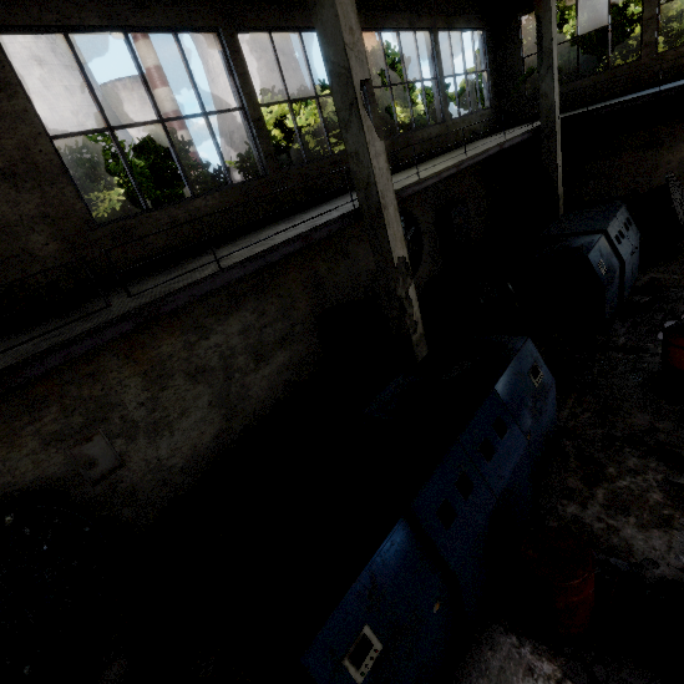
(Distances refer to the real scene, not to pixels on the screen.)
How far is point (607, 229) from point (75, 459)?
11587 millimetres

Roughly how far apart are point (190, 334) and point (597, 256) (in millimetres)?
8597

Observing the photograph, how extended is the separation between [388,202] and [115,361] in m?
5.35

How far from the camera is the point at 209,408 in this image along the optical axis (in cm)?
802

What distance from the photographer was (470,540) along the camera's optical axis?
13.2 feet

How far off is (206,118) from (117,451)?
20.6 ft

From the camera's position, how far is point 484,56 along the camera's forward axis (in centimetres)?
1579

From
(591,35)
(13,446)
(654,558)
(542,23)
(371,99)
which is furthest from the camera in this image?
(591,35)

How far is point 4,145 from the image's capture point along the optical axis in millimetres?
5533

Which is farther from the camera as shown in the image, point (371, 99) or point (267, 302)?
point (371, 99)

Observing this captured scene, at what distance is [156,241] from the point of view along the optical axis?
7.07 metres

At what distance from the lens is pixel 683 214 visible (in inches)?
423

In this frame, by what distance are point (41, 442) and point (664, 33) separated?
41.5 metres

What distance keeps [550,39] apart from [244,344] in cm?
1283

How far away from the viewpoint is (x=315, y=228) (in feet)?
21.1

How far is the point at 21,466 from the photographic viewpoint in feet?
19.1

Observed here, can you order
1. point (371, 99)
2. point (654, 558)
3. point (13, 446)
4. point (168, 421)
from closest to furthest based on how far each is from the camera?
point (654, 558) → point (13, 446) → point (168, 421) → point (371, 99)

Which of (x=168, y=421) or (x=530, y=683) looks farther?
(x=168, y=421)

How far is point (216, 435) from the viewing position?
26.8ft

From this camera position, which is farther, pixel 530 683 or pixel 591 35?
pixel 591 35

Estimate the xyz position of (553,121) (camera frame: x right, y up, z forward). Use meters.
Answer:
(6.82, 7.04, 13.13)

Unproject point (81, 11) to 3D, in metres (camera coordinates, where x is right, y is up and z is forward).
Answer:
(-3.84, 4.85, 6.11)

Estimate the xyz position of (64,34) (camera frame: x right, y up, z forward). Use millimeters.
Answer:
(-4044, 4462, 6025)
